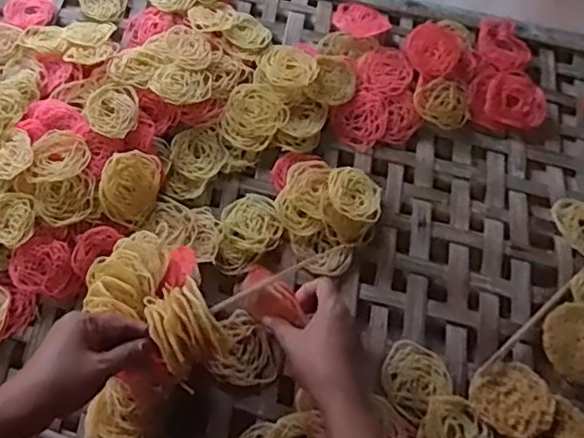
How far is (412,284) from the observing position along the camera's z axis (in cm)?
68.8

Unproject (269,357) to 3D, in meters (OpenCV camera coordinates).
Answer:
(-0.029, 0.138, 0.645)

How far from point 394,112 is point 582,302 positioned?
0.877ft

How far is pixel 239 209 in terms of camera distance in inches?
26.46

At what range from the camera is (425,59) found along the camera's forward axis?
743 mm

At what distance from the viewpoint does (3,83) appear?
0.650m

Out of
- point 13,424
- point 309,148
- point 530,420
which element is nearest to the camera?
point 13,424

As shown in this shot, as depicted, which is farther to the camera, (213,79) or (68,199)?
(213,79)

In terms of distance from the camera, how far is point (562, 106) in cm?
78.0

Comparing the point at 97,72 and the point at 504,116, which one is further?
the point at 504,116

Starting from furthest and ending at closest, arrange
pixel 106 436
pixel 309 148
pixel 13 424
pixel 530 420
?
pixel 309 148, pixel 530 420, pixel 106 436, pixel 13 424

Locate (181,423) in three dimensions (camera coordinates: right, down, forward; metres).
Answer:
(-0.115, 0.198, 0.610)

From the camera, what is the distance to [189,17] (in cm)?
71.7

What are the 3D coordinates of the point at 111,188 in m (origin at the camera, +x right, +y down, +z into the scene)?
(-0.197, -0.032, 0.620)

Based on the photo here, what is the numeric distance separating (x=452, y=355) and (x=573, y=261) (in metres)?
0.170

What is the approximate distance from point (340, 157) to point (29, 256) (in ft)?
1.224

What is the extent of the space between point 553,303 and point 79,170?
51.3 centimetres

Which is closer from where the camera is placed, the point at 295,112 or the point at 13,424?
the point at 13,424

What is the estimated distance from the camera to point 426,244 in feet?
2.318

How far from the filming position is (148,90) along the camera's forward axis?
2.176 feet

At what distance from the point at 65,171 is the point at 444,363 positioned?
0.436 m

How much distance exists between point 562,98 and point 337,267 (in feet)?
1.168

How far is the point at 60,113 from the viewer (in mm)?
640
